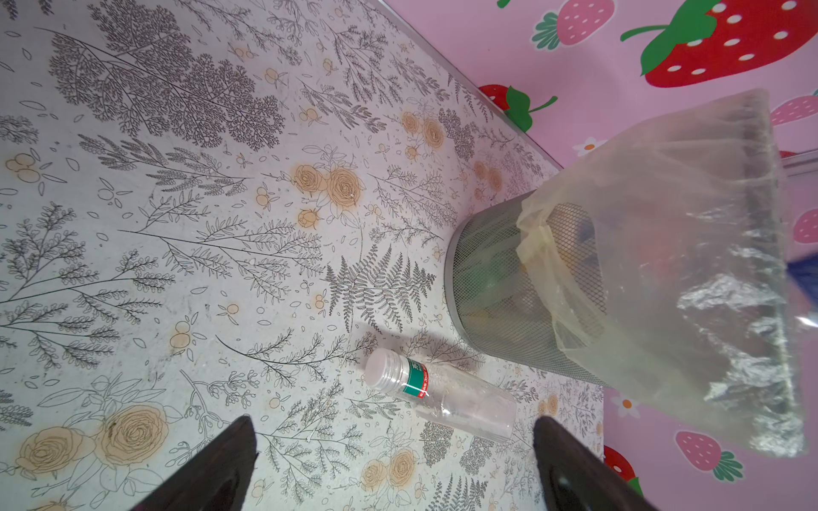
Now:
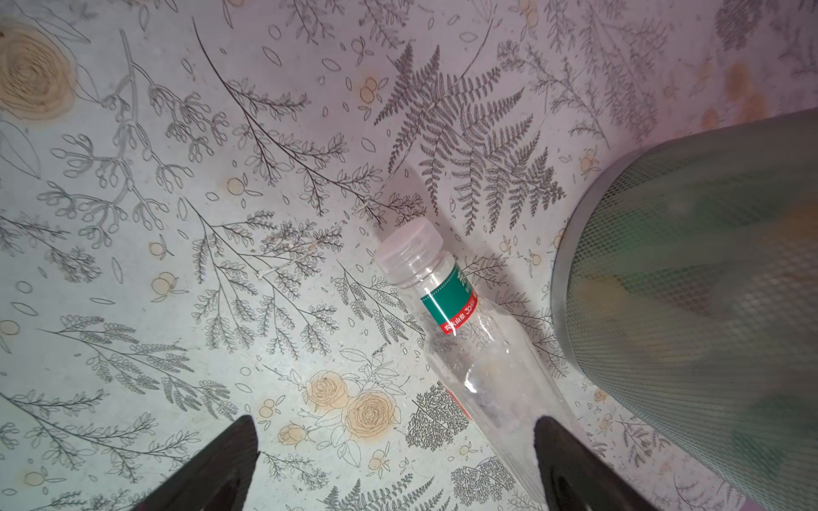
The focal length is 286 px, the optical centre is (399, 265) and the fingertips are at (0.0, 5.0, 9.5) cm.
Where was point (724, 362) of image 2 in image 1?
[532, 333]
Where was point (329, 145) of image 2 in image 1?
[312, 343]
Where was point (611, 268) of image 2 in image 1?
[475, 307]
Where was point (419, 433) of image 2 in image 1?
[432, 454]
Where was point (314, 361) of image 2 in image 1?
[358, 463]
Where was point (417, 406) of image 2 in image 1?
[423, 440]
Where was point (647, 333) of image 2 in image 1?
[503, 332]
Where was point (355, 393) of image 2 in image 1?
[388, 462]
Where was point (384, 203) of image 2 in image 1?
[353, 349]
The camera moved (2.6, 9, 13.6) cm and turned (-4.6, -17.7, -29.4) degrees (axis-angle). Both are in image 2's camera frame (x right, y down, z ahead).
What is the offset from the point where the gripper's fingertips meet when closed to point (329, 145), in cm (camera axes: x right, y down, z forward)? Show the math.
Same point in image 1: (312, 343)
Lens distortion: small, but non-square pixels can throw off triangulation
Estimated depth: about 17.5 cm
Right of the camera: about -4.3 cm
Down from the camera: about -6.8 cm
Offset = (right, down, depth) - fingertips = (-4.3, -6.8, 17.5) - (0.0, 5.0, 9.5) = (-4.3, -11.8, 8.0) cm
Between the fingers? no
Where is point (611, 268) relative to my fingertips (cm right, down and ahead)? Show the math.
Same point in image 1: (475, 307)
Lens distortion: small
Without the rotation = (475, 307) rotated by (4.6, 17.7, 29.4) degrees = (545, 348)
Parallax in y = 348 - 268 = 80 px
Pixels from centre = 348 - 265 = 83 px
Depth = (focal length * move down - pixels from centre * move ahead) / parallax = (286 * 9 - 83 * 13.6) / 80 = (2574 - 1128.8) / 80 = 1445.2 / 80 = 18.1 cm
Right of the camera = (x - centre x) * depth / focal length = (611 - 399) * 18.1 / 286 = 13.4 cm
Down from the camera = (y - centre y) * depth / focal length = (268 - 265) * 18.1 / 286 = 0.2 cm
Offset = (right, down, depth) - fingertips = (13.4, 0.2, 18.1) - (0.0, 5.0, 9.5) = (13.4, -4.8, 8.6) cm
Between the fingers? no
